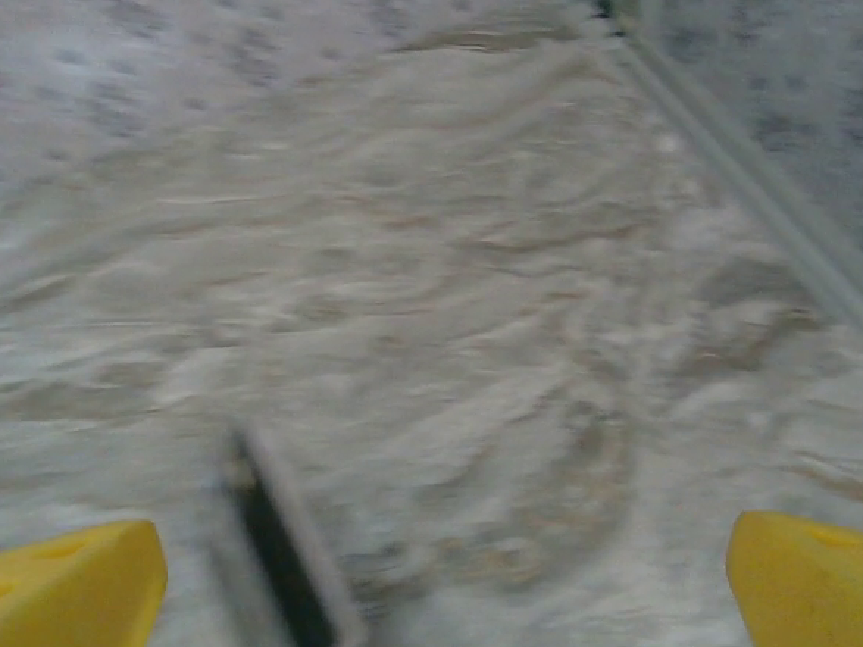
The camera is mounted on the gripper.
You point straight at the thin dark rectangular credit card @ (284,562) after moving 0.051 m to the left and 0.076 m down.
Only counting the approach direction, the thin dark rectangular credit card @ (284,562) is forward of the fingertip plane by 0.066 m.
